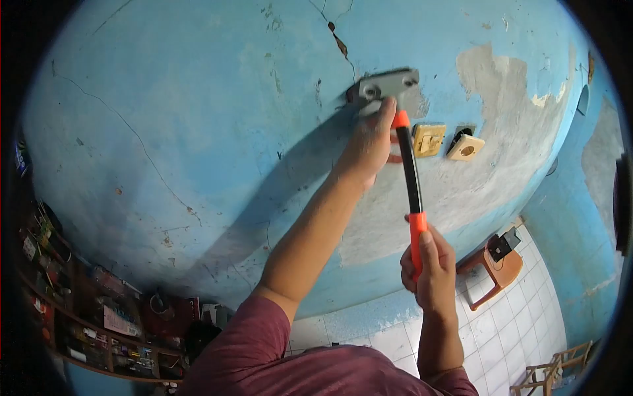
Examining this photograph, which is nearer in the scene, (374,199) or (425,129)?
(425,129)

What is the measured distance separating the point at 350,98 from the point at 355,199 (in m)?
0.15

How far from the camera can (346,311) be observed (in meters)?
1.43

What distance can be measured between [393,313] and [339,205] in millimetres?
1505

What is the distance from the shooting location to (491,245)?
122.2 cm

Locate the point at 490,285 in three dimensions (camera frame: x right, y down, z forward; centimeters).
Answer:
(168.5, 80.2, 135.2)

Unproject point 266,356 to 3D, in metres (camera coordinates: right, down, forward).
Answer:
(-0.070, 0.197, 0.203)

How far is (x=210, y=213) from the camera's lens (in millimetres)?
373

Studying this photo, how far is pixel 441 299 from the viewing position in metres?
0.21

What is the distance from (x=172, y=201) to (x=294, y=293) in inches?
11.39

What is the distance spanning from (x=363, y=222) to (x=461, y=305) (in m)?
1.63

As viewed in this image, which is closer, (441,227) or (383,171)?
(383,171)

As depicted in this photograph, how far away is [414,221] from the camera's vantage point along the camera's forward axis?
250mm

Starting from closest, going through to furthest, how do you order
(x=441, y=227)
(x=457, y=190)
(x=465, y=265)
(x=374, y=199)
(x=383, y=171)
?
(x=383, y=171) < (x=374, y=199) < (x=457, y=190) < (x=441, y=227) < (x=465, y=265)

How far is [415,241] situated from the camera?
0.25 metres

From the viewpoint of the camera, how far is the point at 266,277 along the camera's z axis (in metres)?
0.32

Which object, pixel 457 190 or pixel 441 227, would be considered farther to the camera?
pixel 441 227

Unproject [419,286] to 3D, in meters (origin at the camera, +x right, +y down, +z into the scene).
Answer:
(0.133, 0.110, 0.233)

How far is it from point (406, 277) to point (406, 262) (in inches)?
0.93

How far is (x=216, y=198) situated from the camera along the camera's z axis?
350 mm

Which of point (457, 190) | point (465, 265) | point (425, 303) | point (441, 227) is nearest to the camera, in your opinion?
point (425, 303)

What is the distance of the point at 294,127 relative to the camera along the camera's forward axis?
11.26 inches

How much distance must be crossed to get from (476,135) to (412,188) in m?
0.32
